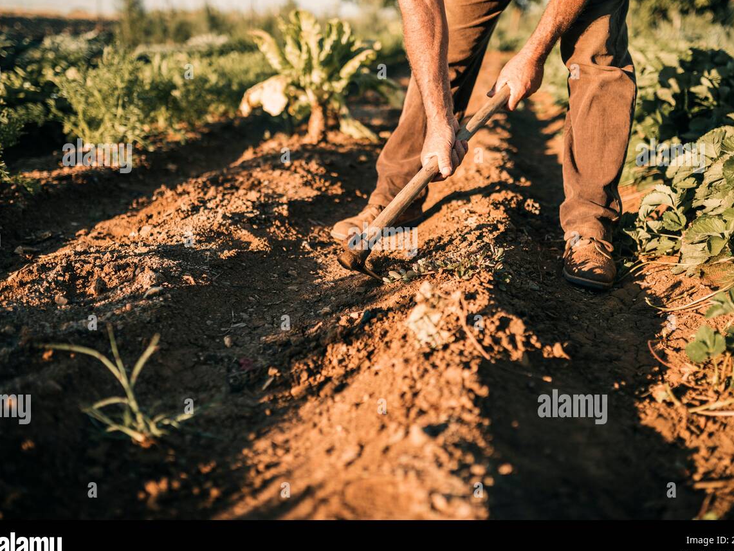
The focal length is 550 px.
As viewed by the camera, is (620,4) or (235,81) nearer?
(620,4)

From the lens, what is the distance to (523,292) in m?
2.40

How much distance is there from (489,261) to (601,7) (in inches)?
51.6

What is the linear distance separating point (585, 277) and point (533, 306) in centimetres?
40

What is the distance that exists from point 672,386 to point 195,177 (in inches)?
147

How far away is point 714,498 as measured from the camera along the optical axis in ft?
4.99

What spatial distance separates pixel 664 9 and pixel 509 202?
1020cm

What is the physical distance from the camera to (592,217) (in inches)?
106

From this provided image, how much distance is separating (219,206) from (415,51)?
62.4 inches

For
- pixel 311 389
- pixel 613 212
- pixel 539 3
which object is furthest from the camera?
pixel 539 3

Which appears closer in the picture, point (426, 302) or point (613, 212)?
point (426, 302)

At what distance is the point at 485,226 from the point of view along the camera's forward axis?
9.81 feet

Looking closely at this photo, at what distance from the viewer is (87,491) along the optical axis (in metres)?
1.56

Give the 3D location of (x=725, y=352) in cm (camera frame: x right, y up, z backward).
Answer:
(128, -27, -193)

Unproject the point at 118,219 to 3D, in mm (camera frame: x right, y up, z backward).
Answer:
(-1574, 354, -3520)

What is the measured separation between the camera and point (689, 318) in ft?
7.57

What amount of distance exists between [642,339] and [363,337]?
1.17m

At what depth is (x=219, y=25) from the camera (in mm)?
14394

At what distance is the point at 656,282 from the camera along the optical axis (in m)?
2.59

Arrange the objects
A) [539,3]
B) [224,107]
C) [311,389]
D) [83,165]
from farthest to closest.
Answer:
[539,3] → [224,107] → [83,165] → [311,389]

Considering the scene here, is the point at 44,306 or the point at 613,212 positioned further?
the point at 613,212

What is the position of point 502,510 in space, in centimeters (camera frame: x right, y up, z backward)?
(33, -58, -135)

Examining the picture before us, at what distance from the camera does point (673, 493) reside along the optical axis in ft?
5.01
